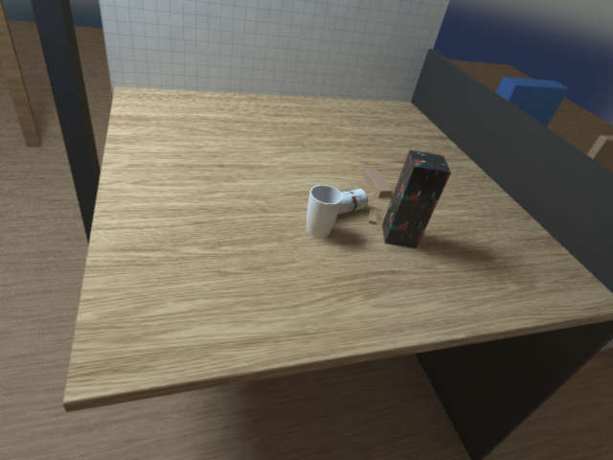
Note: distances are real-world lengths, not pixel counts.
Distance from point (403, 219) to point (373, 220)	11 cm
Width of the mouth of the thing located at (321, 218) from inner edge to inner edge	7 cm
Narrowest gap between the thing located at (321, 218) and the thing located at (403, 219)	13 cm
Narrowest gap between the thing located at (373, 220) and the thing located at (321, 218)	11 cm
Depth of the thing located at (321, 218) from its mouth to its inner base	11 cm
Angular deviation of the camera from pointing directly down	51 degrees
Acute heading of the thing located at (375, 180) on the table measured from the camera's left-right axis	73 degrees
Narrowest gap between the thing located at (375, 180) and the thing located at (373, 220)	6 cm
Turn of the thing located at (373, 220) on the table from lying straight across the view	81 degrees
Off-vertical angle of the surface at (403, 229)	0 degrees
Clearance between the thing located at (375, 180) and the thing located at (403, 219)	12 cm
